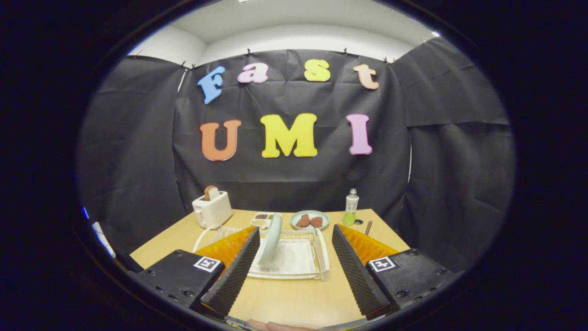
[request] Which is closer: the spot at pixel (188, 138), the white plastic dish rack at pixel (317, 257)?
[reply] The white plastic dish rack at pixel (317, 257).
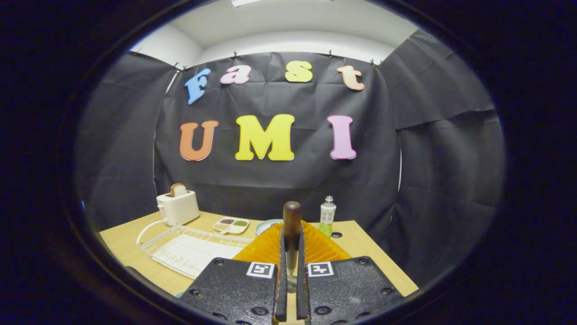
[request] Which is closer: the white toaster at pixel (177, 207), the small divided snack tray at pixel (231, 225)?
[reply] The white toaster.
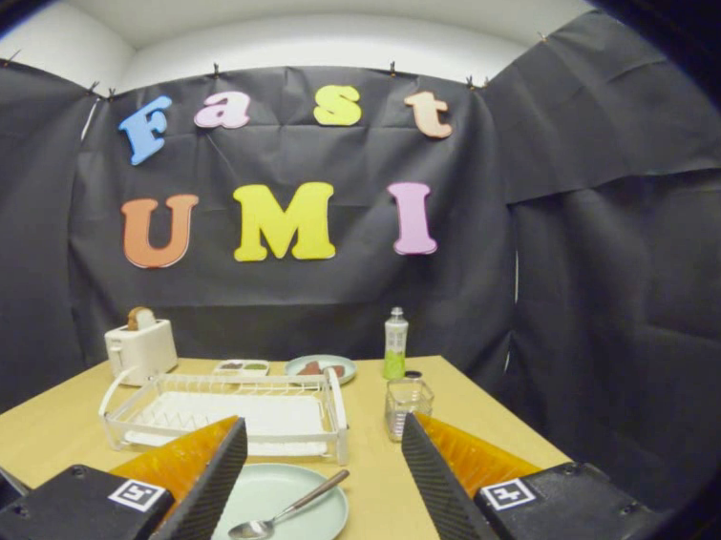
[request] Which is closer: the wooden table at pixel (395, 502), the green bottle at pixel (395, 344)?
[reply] The wooden table.
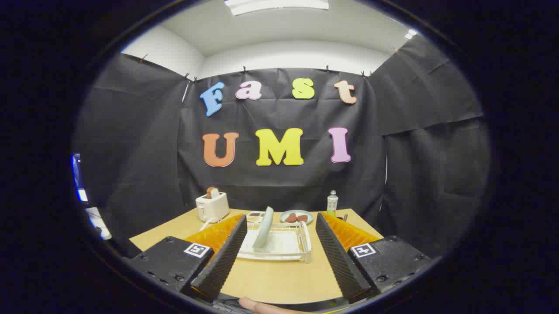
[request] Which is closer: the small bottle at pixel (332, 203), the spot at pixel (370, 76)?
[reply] The small bottle at pixel (332, 203).
